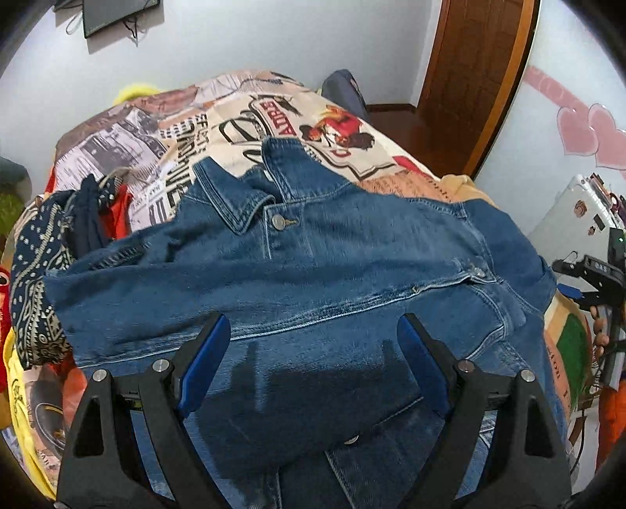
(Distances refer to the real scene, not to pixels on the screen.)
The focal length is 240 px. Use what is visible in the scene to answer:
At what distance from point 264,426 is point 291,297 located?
10.6 cm

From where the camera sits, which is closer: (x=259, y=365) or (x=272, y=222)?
(x=259, y=365)

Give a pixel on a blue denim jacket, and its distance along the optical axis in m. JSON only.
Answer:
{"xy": [313, 254], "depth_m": 0.230}

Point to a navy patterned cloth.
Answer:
(35, 242)

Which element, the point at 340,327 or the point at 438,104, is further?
the point at 438,104

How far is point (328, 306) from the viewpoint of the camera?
0.191m

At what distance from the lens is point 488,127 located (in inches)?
30.57

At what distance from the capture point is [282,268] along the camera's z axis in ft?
0.660

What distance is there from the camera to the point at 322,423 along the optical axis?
122mm

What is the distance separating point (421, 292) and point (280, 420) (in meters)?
0.161

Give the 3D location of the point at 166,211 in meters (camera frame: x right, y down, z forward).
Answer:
(-0.200, -0.057, 0.279)

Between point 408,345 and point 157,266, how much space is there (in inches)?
7.30

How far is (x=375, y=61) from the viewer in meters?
1.273

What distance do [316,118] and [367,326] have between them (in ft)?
1.467

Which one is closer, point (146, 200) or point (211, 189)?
point (211, 189)

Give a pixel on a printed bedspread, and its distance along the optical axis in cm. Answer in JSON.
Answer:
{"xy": [219, 129], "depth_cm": 37.9}

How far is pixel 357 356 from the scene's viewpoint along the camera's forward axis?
0.159 meters

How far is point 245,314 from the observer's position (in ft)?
0.587

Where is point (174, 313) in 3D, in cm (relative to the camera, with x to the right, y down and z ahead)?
(-10.9, 4.8, 16.2)

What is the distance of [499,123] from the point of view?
725 mm
